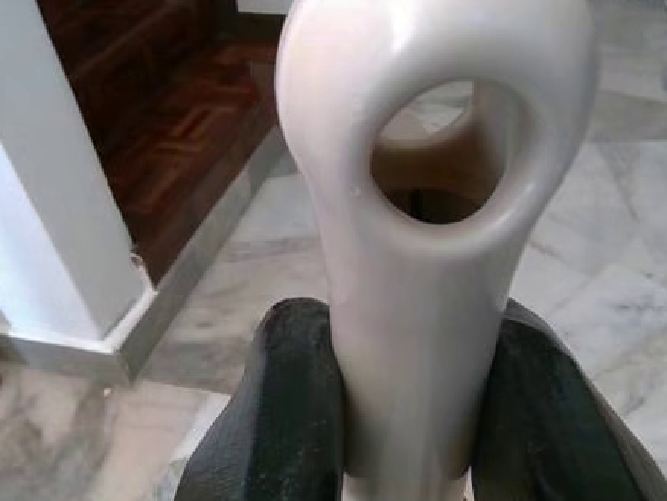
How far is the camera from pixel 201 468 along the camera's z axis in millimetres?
65

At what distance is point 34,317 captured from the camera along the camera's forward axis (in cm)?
103.1

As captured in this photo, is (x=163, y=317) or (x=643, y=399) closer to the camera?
(x=643, y=399)

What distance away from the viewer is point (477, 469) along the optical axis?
0.080m

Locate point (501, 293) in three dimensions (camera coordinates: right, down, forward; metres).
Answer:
(0.019, 0.005, 0.070)

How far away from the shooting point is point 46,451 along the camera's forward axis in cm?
98.8

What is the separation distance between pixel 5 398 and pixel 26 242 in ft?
1.139

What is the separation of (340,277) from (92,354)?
3.479ft

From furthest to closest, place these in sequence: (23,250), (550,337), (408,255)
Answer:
(23,250), (550,337), (408,255)

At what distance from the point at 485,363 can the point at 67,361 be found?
1125 millimetres

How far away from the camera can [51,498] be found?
0.924 meters

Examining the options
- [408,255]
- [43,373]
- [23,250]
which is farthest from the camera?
[43,373]

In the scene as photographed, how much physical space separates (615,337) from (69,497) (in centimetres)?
92.8

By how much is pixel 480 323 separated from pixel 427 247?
0.013m

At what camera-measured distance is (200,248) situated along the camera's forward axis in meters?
1.255

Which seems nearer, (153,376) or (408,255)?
(408,255)

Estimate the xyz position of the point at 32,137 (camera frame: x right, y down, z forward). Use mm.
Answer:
(-393, -147, 837)

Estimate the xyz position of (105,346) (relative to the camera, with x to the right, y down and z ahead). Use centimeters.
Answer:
(-37.5, 15.9, 102.8)

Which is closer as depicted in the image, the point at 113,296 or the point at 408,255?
the point at 408,255

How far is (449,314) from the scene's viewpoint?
6.6cm

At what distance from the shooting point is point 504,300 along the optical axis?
72mm

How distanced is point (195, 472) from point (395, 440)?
0.027 meters

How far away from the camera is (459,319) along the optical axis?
67 mm
